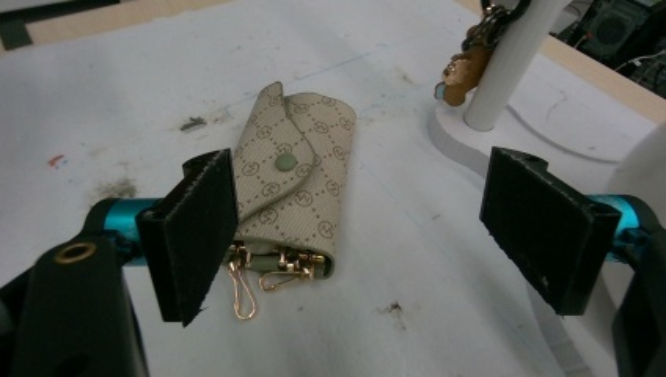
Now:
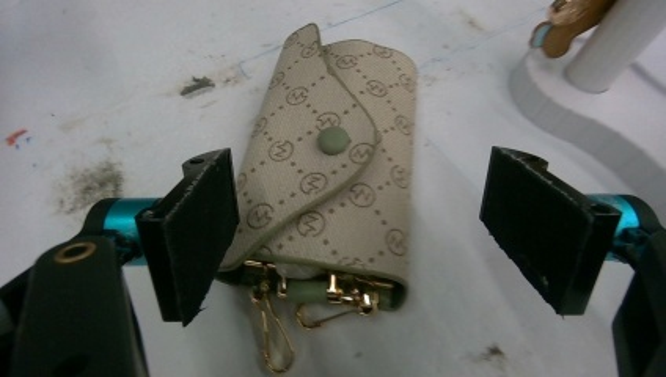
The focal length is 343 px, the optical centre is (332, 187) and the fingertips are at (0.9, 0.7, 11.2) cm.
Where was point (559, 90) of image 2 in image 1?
[458, 129]
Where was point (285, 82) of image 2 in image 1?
[256, 122]
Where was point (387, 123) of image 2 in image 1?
[326, 151]
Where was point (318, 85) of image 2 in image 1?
[278, 125]
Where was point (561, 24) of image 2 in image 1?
[452, 84]
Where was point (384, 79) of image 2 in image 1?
[327, 121]
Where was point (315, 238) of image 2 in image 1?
[270, 225]
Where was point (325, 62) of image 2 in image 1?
[285, 109]
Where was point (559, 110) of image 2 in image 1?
[456, 143]
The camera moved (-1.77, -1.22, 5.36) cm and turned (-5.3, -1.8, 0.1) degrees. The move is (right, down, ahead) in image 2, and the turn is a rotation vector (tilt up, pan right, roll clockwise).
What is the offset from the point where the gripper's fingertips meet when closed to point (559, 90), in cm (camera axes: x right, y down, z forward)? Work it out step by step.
Match in image 1: (458, 129)
Lens distortion: small
With the camera's turn undone = (458, 129) rotated by (5.3, 1.8, -0.1) degrees = (473, 95)
Shift in x = 473 - 559 = -86 px
Pixels from centre = 473 - 332 = 141 px
Depth = (focal length * move right - pixels from centre * move ahead) / shift = (343 * (-1.77) - 141 * 5.36) / (-86) = (-607.11 - 755.76) / (-86) = -1362.87 / (-86) = 15.8 cm
Right of the camera ~ 10.6 cm
Down from the camera ~ -4.6 cm
From the fingertips = (right, down, depth) - fingertips = (10.6, -4.6, 15.8) - (0.9, 0.7, 11.2) = (9.7, -5.3, 4.6) cm
Between the fingers? no
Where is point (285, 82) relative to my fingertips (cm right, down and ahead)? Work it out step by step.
Match in image 1: (256, 122)
Lens distortion: small
With the camera's turn undone = (256, 122) rotated by (5.3, 1.8, -0.1) degrees = (266, 89)
Shift in x = 266 - 285 = -19 px
Pixels from centre = 266 - 332 = -66 px
Depth = (focal length * move right - pixels from centre * move ahead) / shift = (343 * (-1.77) - (-66) * 5.36) / (-19) = (-607.11 - (-353.76)) / (-19) = -253.35 / (-19) = 13.3 cm
Right of the camera = (x - centre x) * depth / focal length = (285 - 332) * 13.3 / 343 = -1.8 cm
Down from the camera = (y - centre y) * depth / focal length = (82 - 187) * 13.3 / 343 = -4.1 cm
From the fingertips = (right, down, depth) - fingertips = (-1.8, -4.1, 13.3) - (0.9, 0.7, 11.2) = (-2.7, -4.8, 2.1) cm
Between the fingers? no
